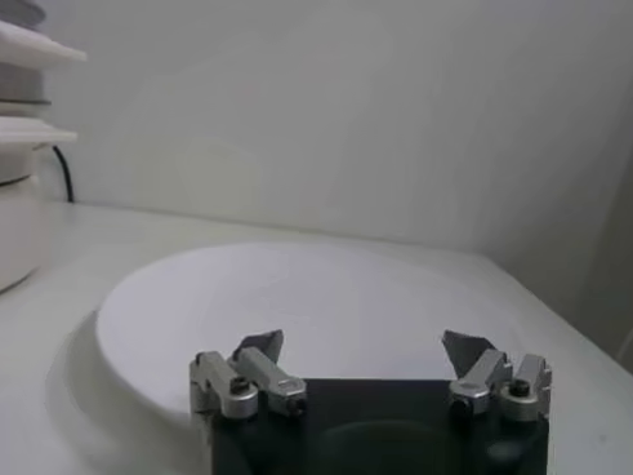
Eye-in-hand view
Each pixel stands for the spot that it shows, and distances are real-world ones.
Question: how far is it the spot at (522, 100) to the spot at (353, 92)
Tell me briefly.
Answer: ~25.2 cm

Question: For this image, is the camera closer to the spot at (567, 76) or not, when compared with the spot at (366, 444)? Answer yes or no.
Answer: No.

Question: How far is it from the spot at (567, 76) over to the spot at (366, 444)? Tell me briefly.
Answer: The distance is about 65.9 cm.

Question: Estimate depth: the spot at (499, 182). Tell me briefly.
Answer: I'd say 64.4 cm.

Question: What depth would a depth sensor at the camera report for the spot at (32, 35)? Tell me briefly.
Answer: Its depth is about 30.2 cm.

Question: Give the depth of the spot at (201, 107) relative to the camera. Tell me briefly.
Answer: 61.5 cm, roughly.

